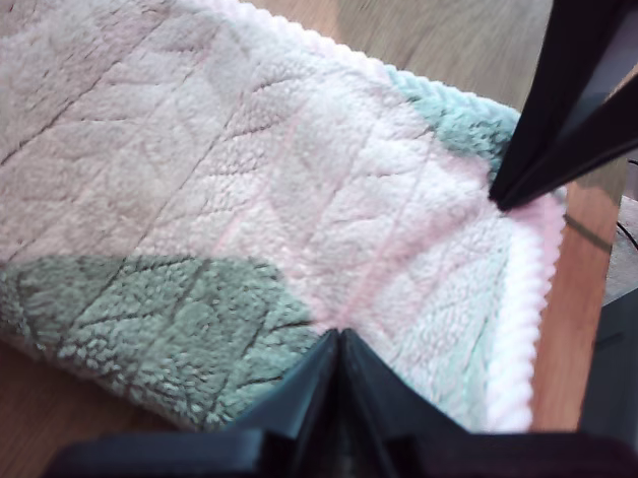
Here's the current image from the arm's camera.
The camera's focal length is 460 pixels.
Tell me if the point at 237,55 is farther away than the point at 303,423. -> yes
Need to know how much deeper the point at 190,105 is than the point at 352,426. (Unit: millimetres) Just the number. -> 37
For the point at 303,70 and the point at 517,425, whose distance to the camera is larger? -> point at 303,70
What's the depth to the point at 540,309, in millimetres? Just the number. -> 138
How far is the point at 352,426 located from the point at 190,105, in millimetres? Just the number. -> 108
